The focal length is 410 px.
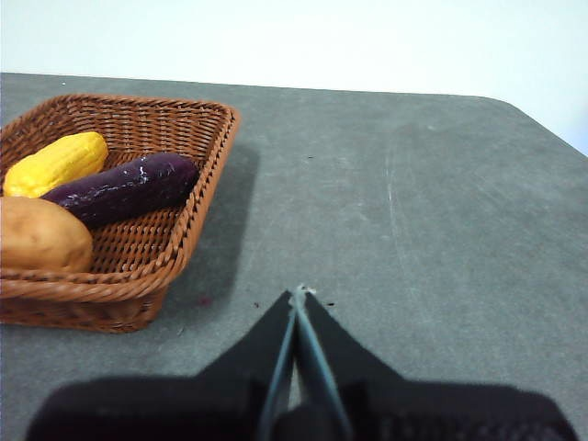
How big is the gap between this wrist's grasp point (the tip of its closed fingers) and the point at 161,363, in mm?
157

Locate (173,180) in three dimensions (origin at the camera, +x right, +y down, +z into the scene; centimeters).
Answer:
(-10.5, -3.2, 34.1)

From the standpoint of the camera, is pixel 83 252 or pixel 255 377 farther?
pixel 83 252

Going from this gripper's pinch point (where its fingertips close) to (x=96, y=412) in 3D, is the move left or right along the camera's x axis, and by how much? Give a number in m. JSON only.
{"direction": "left", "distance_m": 0.026}

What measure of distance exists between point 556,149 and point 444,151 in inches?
6.69

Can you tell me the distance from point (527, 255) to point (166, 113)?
368 millimetres

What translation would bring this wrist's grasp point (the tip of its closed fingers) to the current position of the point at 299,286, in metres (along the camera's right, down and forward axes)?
(-0.002, 0.019, 0.178)

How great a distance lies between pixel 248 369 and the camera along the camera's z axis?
3.18 inches

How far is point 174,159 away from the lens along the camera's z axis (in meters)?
0.348

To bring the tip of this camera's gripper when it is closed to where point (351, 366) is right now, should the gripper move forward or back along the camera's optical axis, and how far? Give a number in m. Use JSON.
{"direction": "back", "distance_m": 0.039}

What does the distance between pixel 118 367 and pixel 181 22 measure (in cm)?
56.9

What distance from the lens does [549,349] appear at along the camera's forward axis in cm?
27.6

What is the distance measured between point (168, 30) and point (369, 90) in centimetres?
34.1

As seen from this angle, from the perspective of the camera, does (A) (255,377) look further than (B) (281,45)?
No

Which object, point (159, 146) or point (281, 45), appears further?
point (281, 45)

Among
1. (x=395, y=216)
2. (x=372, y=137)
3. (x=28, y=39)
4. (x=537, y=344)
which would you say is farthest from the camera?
(x=28, y=39)

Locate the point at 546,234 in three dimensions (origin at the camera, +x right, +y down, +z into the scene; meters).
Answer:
(0.229, 0.015, 0.390)

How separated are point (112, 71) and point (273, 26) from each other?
0.274 metres

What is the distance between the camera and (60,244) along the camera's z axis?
24.4 cm

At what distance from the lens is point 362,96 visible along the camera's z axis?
27.89 inches

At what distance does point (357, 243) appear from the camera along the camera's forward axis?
357mm

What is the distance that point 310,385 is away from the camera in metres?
0.098

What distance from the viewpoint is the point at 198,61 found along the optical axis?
26.77 inches

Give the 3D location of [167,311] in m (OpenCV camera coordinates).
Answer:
(-0.089, 0.062, 0.277)

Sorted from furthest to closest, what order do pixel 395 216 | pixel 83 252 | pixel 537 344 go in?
pixel 395 216
pixel 537 344
pixel 83 252

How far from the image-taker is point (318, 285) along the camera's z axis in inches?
12.22

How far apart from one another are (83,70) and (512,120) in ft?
2.286
